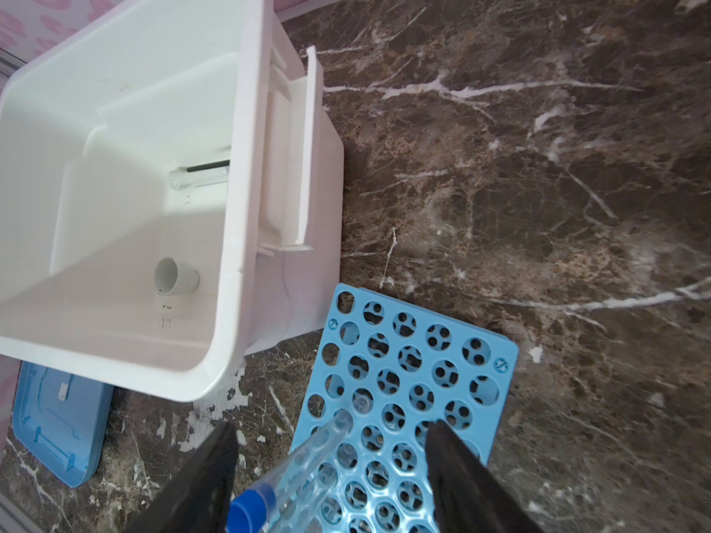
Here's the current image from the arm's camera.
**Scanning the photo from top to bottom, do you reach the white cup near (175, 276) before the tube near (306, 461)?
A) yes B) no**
A

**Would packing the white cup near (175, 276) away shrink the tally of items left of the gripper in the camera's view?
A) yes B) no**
A

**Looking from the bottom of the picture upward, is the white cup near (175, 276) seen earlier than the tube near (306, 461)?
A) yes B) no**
B

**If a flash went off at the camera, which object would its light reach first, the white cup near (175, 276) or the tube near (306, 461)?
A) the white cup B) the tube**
B

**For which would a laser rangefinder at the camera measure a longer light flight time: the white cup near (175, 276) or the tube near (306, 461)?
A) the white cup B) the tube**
A

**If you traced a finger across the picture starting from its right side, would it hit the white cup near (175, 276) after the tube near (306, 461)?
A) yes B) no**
A

